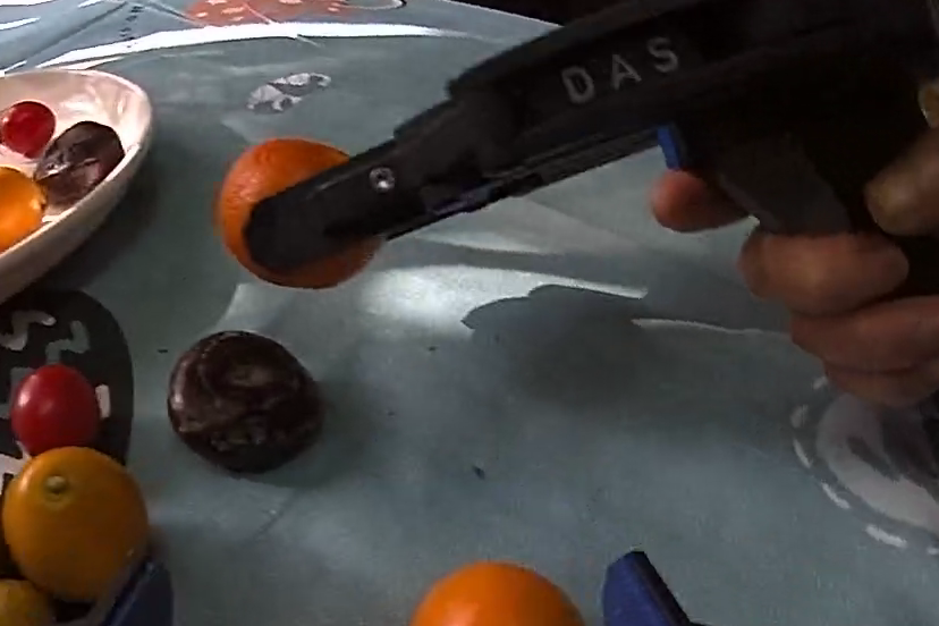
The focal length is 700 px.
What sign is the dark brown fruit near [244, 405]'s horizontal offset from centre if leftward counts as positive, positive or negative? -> positive
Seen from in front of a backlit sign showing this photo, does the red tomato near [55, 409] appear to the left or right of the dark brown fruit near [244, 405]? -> left
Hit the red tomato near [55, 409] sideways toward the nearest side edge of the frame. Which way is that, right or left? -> left
